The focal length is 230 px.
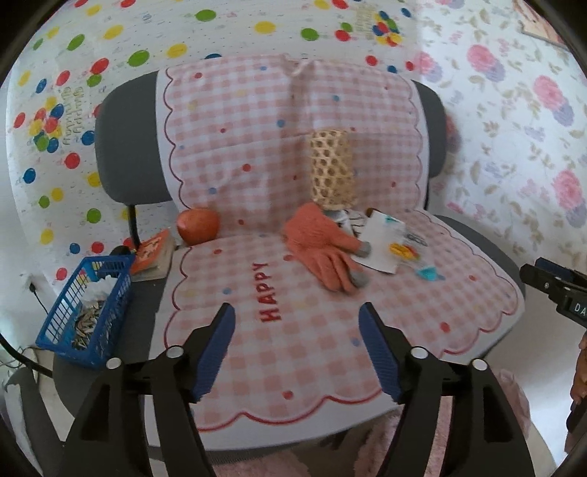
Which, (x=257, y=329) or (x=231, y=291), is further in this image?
(x=231, y=291)

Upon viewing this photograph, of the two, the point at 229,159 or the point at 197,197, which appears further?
the point at 197,197

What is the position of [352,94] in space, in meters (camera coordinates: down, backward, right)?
(-0.314, -0.369, 0.115)

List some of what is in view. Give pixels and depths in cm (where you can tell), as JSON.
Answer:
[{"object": "clear fruit-print wrapper", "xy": [405, 251]}, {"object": "orange glove", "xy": [323, 250], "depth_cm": 31.5}, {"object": "small teal wrapper", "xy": [427, 273], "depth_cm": 30.5}, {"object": "orange fruit", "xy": [198, 226], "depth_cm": 37.3}, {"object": "woven bamboo cup", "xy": [332, 169], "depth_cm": 34.9}, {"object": "blue basket", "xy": [91, 304]}]

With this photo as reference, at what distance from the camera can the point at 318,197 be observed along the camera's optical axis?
38.1 cm

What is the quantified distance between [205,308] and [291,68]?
427 mm

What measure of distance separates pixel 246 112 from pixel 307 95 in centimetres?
12.0

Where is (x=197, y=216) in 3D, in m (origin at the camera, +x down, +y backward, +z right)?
(-0.060, -0.376, -0.174)

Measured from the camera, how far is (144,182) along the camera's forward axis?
33.9 cm

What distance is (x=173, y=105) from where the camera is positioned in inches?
11.81

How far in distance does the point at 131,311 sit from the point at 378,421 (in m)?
0.324

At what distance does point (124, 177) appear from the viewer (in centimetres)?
32.0

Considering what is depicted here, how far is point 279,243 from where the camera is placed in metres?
0.370

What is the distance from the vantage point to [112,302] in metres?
0.185

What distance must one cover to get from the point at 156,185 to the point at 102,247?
1.104ft

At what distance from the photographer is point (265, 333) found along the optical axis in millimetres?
227

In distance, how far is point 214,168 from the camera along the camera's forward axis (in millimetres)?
363
